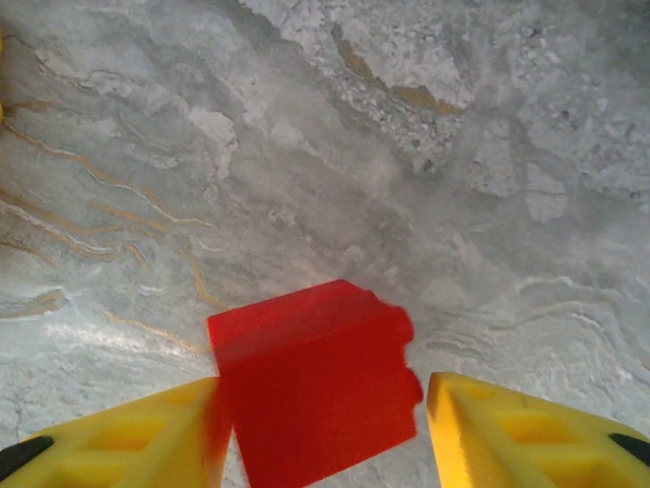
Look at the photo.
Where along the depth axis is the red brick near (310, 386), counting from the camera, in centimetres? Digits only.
8.1

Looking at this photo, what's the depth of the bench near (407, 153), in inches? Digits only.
4.2

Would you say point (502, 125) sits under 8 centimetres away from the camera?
No.

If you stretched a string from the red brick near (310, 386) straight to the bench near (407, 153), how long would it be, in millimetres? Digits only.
64

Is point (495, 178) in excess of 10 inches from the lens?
No.

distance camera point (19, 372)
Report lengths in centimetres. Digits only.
11.5

